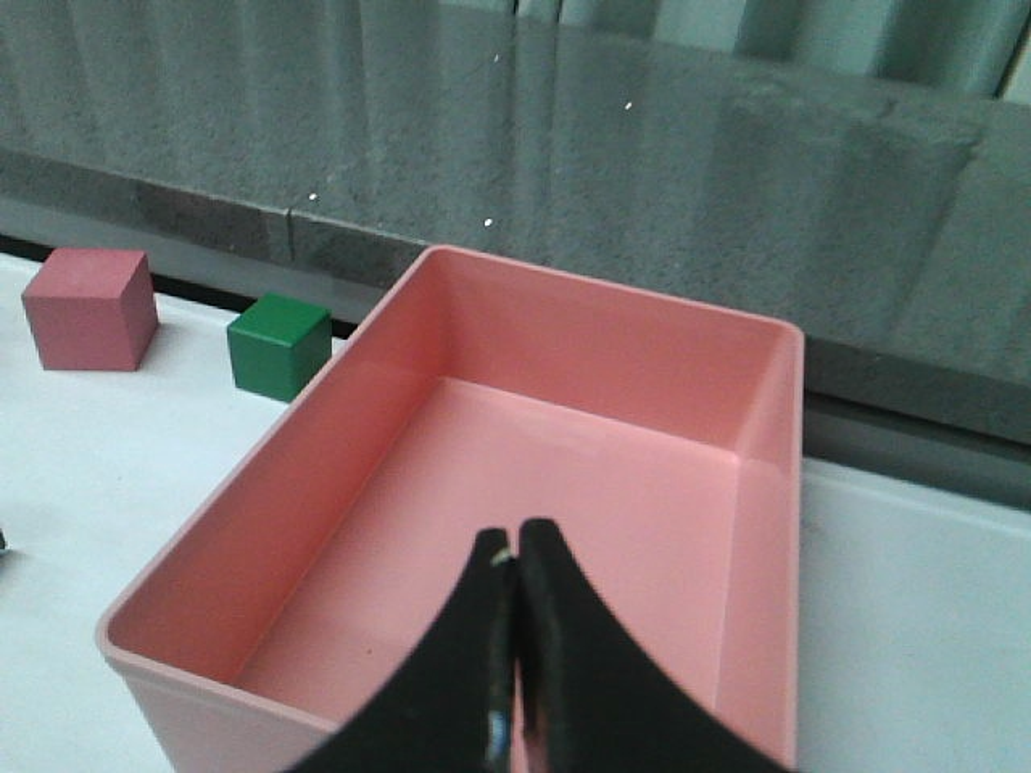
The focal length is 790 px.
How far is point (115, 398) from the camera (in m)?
0.522
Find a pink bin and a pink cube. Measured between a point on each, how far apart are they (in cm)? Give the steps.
Pink bin: at (506, 393), depth ≈ 55.1 cm
Pink cube: at (91, 310), depth ≈ 51.3 cm
Gap in the image plane ≈ 27.2 cm
Depth gap = 55.1 - 51.3 = 3.8 cm
Total distance = √(gap in the image plane² + depth gap²) = √(27.2² + 3.8²) = 27.5 cm
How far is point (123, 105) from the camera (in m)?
0.669
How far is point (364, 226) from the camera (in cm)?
53.8
